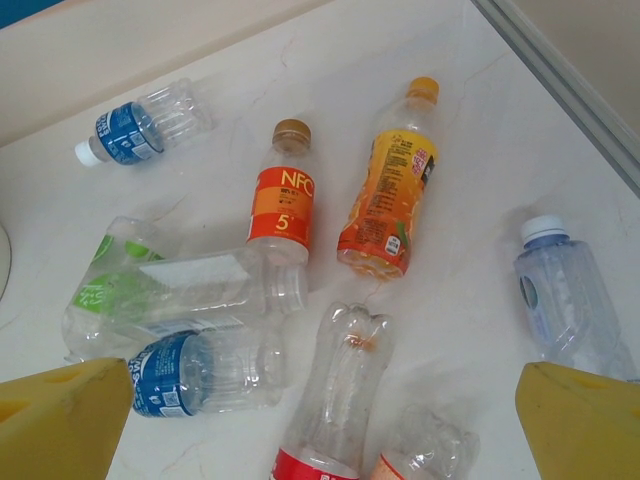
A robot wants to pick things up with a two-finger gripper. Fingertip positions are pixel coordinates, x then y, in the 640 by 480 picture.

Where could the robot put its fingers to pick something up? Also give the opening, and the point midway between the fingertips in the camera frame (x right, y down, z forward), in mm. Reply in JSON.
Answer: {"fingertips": [[360, 162], [443, 177]], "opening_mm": 80, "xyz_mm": [78, -67, 370]}

